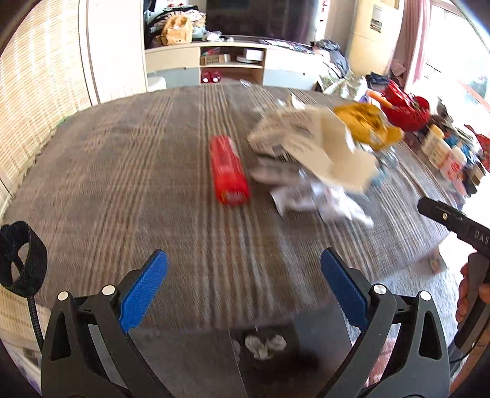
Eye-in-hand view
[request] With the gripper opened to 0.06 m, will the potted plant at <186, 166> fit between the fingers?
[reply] No potted plant in view, so I can't say.
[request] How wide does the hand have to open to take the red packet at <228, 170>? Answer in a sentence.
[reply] I'd say 0.033 m.
